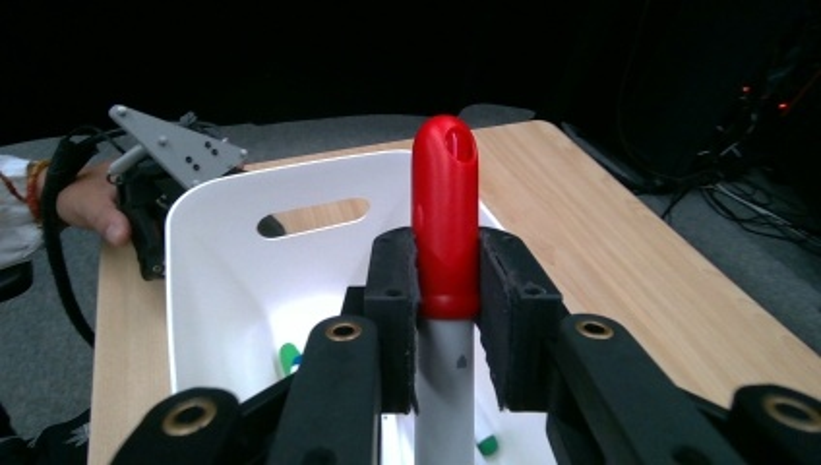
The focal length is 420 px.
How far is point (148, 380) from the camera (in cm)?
31.1
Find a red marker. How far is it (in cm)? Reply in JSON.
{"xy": [452, 204], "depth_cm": 10.2}
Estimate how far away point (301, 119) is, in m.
1.495
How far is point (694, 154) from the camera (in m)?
1.492
